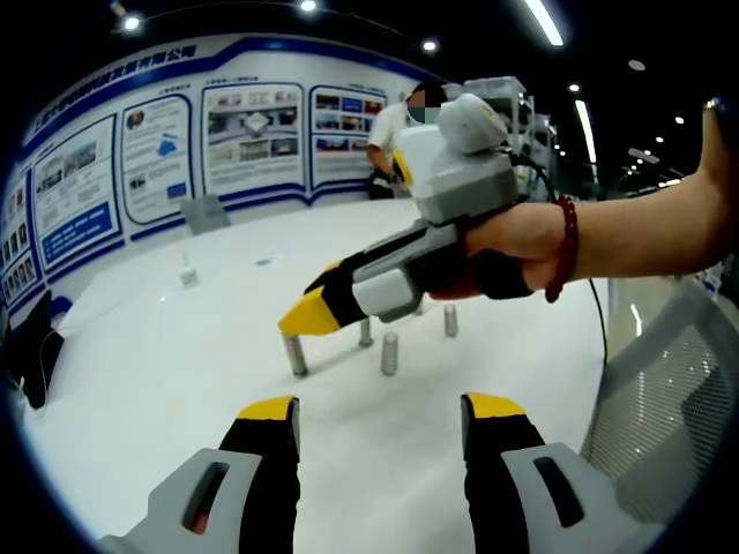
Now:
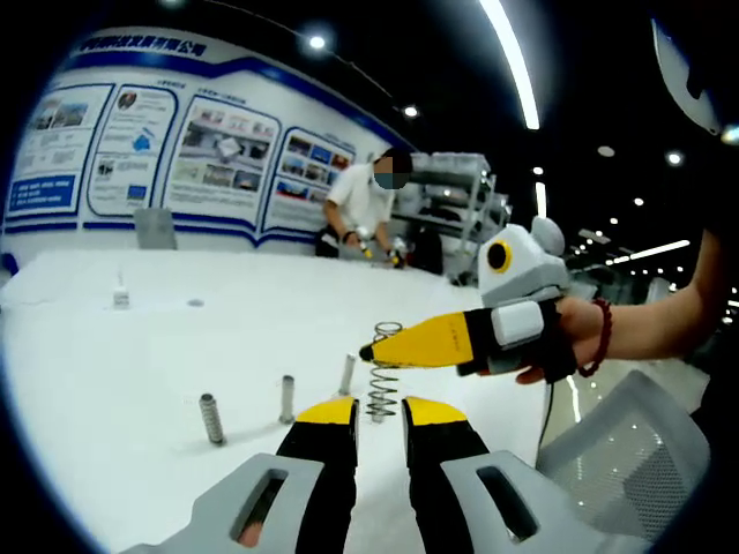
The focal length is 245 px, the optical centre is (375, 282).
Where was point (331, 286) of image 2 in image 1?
[392, 223]
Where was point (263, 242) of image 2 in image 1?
[316, 199]
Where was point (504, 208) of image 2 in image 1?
[548, 128]
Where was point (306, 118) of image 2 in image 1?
[325, 75]
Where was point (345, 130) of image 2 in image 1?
[369, 77]
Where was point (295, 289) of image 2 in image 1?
[357, 231]
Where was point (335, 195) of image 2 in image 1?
[376, 140]
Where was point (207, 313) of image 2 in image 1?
[276, 268]
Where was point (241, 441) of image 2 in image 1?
[325, 368]
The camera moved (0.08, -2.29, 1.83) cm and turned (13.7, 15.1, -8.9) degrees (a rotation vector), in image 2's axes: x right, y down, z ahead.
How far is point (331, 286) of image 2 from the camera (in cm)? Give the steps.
Match in image 1: (392, 223)
Lens distortion: small
With the camera's turn undone = (392, 223) rotated by (-13.7, -15.1, 8.9) degrees = (332, 281)
Shift in y = 281 - 286 = -5 px, too small to triangulate
Depth ~ 81.4 cm
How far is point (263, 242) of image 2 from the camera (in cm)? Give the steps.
Match in image 1: (316, 199)
Lens distortion: too large to triangulate
Depth ~ 222.7 cm
